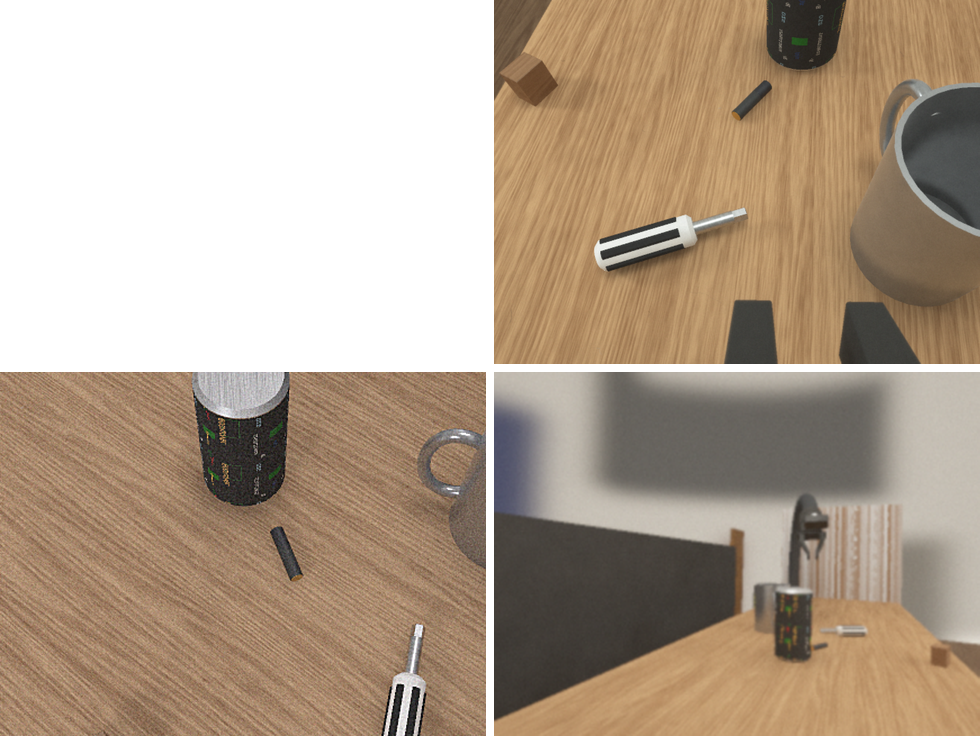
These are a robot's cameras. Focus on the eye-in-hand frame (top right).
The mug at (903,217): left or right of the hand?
Right.
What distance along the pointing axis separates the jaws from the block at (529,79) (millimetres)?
I'd say 286 millimetres.
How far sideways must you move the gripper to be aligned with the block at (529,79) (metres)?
Roughly 0.201 metres left for the block at (529,79).
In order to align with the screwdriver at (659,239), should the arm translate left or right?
I'm going with left.
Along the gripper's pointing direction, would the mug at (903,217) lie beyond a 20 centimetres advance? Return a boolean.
false
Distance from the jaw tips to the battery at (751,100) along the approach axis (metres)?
That'd be 0.275 metres.
